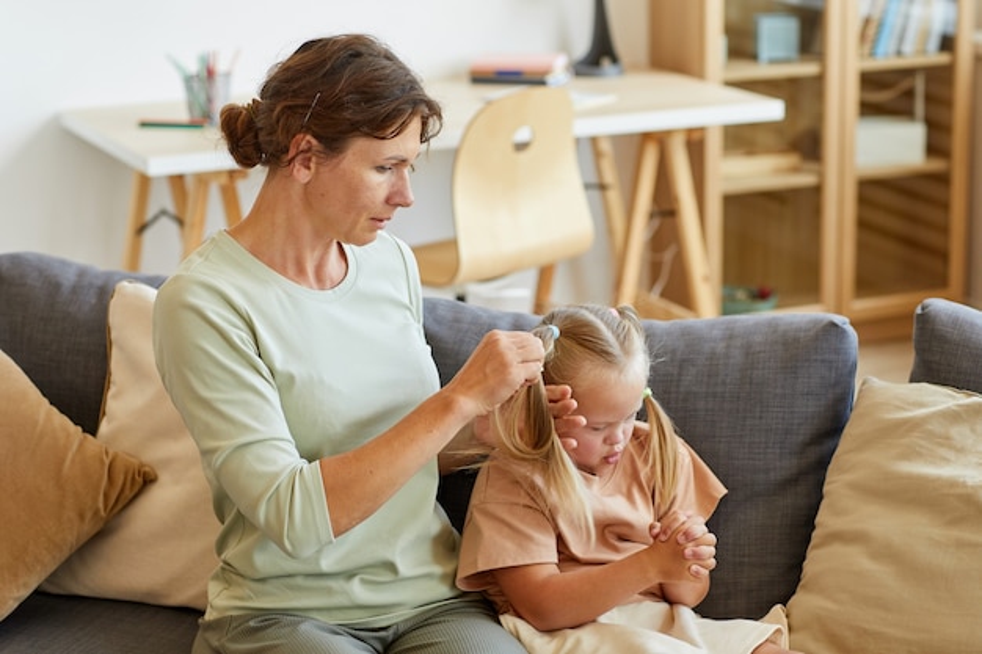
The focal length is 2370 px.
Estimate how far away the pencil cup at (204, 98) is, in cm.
439.8
